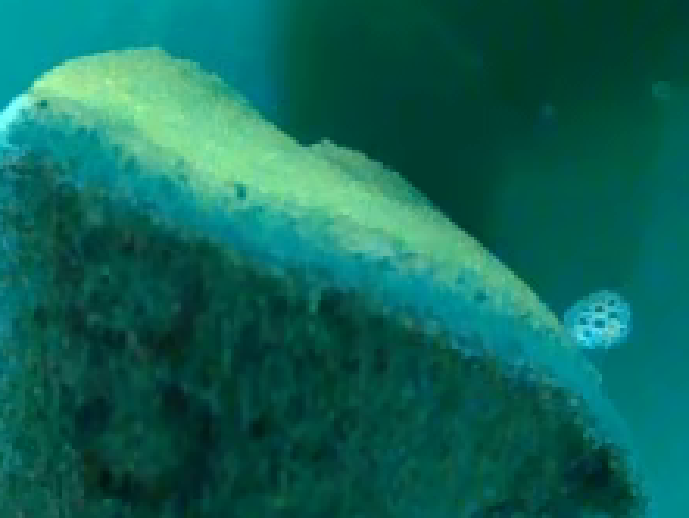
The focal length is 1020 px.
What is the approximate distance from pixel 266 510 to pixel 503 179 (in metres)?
0.07

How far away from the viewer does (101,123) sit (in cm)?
6.9

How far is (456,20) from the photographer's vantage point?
12.2 cm

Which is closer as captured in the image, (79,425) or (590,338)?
(79,425)

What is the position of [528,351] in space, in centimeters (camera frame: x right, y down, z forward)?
(1.3, 0.7, 7.6)

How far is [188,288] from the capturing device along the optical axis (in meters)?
0.07

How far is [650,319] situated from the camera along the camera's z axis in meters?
0.13

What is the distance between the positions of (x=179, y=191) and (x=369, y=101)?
6.3 cm

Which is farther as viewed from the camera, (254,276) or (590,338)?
(590,338)

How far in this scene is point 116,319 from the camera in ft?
0.21

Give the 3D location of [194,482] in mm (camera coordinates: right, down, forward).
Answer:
(-10, 15, 66)

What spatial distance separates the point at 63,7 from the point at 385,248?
71 millimetres

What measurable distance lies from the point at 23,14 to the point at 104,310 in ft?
0.24

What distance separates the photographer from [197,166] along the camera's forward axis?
6.9 cm

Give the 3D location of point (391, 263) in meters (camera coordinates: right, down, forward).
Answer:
(0.003, 0.000, 0.072)

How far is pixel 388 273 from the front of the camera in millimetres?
71

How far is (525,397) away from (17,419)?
36mm

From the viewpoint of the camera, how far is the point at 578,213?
0.13m

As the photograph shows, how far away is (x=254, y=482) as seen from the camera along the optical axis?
0.220ft
